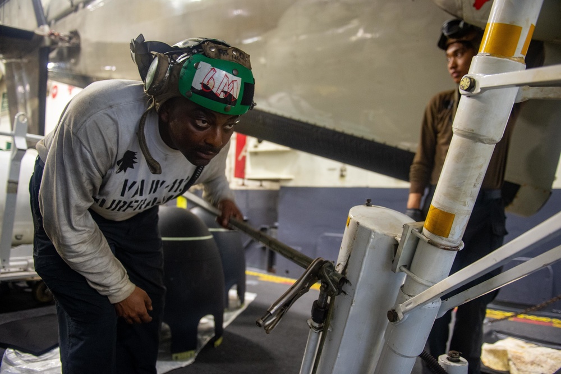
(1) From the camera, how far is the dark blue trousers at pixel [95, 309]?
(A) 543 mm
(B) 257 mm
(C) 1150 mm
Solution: C
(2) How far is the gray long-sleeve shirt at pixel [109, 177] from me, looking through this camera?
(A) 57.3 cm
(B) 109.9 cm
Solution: B
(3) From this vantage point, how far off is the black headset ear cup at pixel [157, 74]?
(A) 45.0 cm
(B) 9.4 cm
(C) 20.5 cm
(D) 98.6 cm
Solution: D
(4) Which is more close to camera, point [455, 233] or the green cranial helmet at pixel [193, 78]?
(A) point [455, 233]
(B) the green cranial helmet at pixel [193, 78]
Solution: A
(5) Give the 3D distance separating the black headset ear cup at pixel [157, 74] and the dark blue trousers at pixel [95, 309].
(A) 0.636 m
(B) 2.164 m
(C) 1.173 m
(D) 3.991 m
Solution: A
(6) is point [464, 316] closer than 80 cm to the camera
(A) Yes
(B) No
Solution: B
